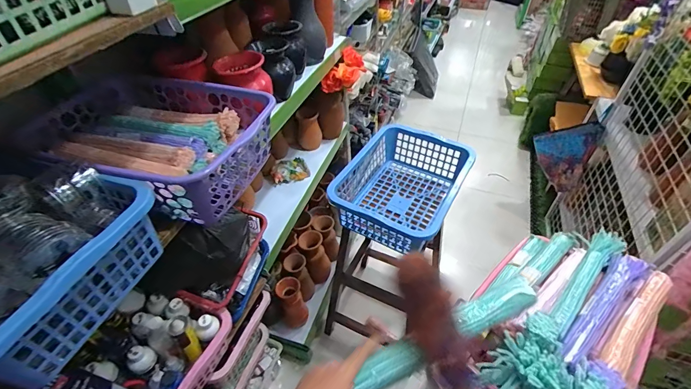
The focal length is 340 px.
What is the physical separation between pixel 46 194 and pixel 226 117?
0.376m

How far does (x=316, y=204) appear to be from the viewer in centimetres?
176.9

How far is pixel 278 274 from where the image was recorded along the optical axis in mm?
1443

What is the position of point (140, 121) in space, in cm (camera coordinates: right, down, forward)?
(-47.6, -17.0, 80.0)

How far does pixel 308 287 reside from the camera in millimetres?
1506

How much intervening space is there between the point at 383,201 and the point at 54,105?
85.2cm

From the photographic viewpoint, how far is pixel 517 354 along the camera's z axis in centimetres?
58.8

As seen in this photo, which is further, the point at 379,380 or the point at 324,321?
the point at 324,321

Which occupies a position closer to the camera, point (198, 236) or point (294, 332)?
point (198, 236)

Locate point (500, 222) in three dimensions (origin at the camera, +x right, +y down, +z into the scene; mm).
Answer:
(1011, 183, 2248)

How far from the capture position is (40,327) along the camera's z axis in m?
0.426

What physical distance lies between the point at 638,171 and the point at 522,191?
3.311ft

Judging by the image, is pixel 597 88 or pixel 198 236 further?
pixel 597 88

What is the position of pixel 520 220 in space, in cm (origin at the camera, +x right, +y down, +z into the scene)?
(110.8, 16.6, 218.3)

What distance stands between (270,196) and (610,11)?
7.109ft

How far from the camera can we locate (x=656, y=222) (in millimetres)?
1037

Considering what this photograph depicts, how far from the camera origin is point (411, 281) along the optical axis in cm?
44.0

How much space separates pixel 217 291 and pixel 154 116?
1.558ft

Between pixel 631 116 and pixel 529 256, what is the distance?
2.958 feet

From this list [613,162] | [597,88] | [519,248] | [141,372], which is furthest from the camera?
[597,88]

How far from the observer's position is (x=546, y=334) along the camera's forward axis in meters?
0.595

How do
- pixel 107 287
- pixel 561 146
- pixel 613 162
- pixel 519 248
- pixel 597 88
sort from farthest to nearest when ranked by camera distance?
1. pixel 597 88
2. pixel 561 146
3. pixel 613 162
4. pixel 519 248
5. pixel 107 287

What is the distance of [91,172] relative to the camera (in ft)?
1.796
